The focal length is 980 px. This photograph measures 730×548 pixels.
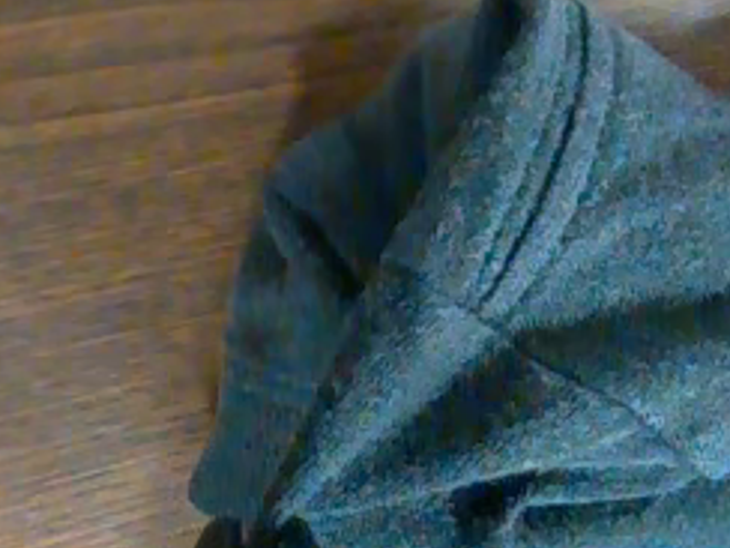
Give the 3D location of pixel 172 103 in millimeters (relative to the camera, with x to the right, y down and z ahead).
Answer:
(-27, -24, 135)

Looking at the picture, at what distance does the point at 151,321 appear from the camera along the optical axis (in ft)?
0.469

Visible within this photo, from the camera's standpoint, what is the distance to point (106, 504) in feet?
0.488

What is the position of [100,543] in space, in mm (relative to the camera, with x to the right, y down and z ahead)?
(-42, 42, 150)

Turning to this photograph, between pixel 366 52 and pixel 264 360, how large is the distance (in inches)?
1.85

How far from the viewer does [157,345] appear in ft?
0.473

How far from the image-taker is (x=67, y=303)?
138 millimetres

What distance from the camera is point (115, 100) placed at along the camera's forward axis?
5.20 inches

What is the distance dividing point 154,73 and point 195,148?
1.2cm

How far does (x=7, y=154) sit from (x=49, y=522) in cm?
5.7

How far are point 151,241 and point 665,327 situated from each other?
2.89 inches

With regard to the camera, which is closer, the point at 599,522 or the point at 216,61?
the point at 216,61

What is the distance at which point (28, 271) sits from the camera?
0.135 metres

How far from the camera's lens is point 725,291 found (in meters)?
0.143

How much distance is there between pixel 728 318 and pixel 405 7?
6.4 cm

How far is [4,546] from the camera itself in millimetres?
145

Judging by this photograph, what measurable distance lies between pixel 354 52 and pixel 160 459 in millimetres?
68

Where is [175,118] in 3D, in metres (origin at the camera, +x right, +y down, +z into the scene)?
(-0.027, -0.022, 0.135)

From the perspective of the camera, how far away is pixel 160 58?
132 mm

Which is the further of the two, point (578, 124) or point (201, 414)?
point (201, 414)
